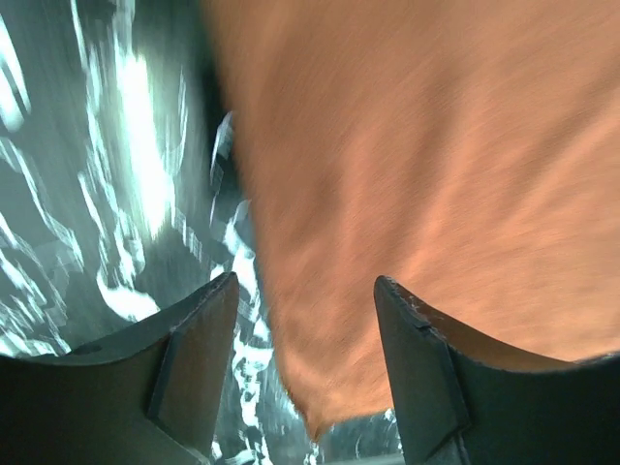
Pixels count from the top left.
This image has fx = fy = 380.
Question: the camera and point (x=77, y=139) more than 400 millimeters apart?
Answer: No

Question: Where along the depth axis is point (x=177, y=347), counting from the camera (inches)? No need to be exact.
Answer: Along the camera's viewing axis, point (x=177, y=347) is 3 inches out.

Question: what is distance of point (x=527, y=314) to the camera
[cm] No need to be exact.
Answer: The z-distance from the camera to point (x=527, y=314) is 26 centimeters.

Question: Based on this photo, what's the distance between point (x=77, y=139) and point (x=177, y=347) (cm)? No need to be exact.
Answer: The straight-line distance between point (x=77, y=139) and point (x=177, y=347) is 13 centimeters.

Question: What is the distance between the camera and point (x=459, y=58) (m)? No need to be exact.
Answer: Point (x=459, y=58) lies at roughly 0.17 meters from the camera.

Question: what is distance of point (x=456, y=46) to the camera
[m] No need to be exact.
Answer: From the lens, point (x=456, y=46) is about 0.17 meters away.

